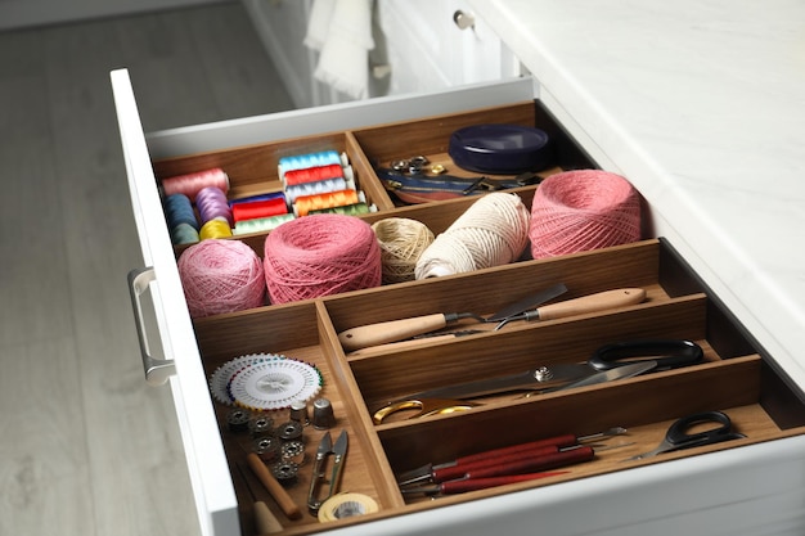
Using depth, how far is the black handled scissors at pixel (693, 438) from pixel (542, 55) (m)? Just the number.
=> 0.38
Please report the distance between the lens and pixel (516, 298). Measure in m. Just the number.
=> 1.31
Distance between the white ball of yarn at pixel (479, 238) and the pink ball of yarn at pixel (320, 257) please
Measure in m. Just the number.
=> 0.13
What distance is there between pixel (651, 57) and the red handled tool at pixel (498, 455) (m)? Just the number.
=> 0.39
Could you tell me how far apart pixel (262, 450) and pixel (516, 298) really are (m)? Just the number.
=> 0.25
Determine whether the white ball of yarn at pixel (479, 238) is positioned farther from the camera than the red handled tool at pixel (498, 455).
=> Yes.
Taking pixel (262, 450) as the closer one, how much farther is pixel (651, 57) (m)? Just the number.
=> 0.19
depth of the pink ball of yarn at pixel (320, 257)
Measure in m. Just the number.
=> 1.28
